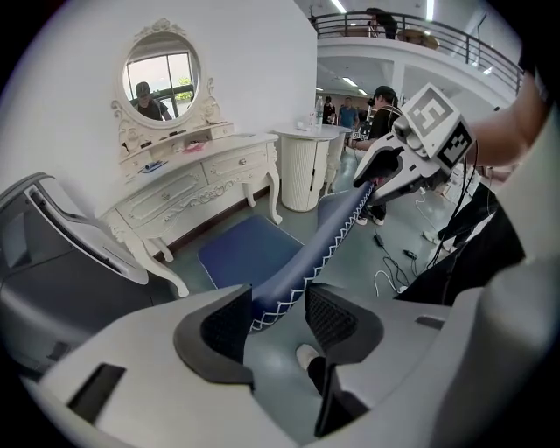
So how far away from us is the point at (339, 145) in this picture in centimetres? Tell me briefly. 132.8 centimetres, roughly.
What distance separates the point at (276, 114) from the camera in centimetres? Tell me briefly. Roughly 106.9 centimetres.
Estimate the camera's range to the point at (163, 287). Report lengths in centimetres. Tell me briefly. Around 65.4 centimetres.
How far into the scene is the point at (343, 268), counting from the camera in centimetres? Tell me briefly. Roughly 92.6 centimetres from the viewpoint.
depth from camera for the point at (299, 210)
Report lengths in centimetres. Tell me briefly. Roughly 131.6 centimetres from the viewpoint.
